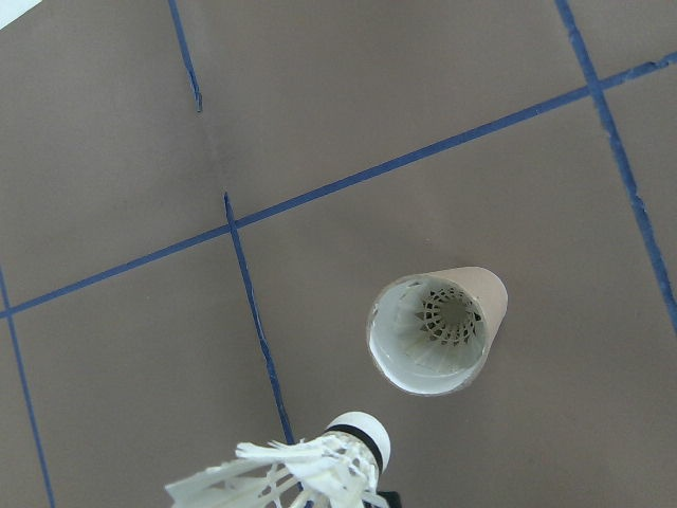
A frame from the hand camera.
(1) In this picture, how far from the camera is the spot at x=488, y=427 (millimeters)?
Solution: 474 millimeters
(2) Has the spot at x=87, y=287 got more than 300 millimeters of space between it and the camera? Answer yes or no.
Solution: yes
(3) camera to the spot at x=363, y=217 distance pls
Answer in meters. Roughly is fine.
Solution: 0.52 meters
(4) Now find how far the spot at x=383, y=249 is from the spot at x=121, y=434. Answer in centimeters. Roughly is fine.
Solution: 43 centimeters
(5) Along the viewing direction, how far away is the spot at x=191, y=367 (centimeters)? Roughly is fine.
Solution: 61 centimeters
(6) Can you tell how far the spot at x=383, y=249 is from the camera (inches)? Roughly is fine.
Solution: 20 inches
